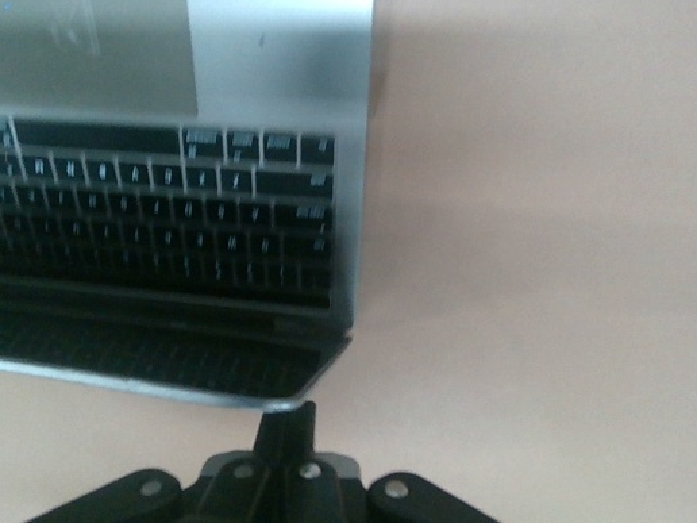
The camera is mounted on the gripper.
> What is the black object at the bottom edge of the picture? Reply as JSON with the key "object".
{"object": "gripper"}
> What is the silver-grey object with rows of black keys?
A laptop
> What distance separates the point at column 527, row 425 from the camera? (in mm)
341 mm
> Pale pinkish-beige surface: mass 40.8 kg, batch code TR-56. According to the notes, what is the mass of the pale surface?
40.8 kg
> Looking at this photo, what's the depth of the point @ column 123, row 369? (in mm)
266 mm
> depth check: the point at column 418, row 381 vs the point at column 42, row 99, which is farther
the point at column 418, row 381
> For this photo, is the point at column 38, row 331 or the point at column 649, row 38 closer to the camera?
the point at column 649, row 38
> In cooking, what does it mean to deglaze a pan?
It means adding liquid to a hot pan to loosen the browned bits stuck to the bottom.
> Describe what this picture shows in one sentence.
An open silver laptop with black keys sits on a pale, pinkish-beige surface, with part of a black gripper in view below it.
